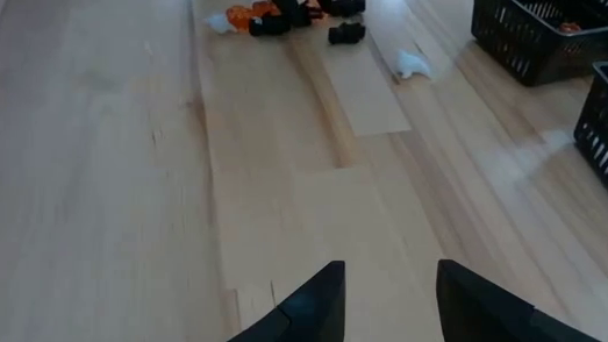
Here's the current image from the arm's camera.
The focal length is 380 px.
Query: What's the lateral misalignment of the white trinket seen at <412, 64> relative to the jaws?
Result: right: 1.4 inches
Query: What is the forward (approach-axis) distance from the jaw tips to the white trinket seen at <412, 64>?
Result: 9.1 inches
Query: How far is the white trinket seen at <412, 64> displaced vertically from the end effector's aim, in the end effector frame?
Result: up: 2.3 inches
